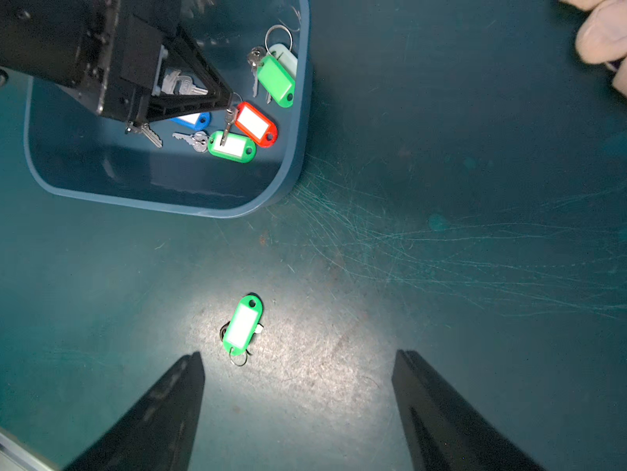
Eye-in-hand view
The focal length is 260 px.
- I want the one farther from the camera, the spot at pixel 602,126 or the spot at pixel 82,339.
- The spot at pixel 82,339 is the farther one.
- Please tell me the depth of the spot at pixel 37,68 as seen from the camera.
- About 124 millimetres.
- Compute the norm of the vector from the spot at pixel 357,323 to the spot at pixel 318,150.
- They're about 138 millimetres apart.
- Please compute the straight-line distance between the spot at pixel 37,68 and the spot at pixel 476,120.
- Around 277 millimetres, point to point.
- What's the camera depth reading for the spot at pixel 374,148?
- About 216 millimetres.
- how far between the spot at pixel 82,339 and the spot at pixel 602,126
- About 487 millimetres apart.
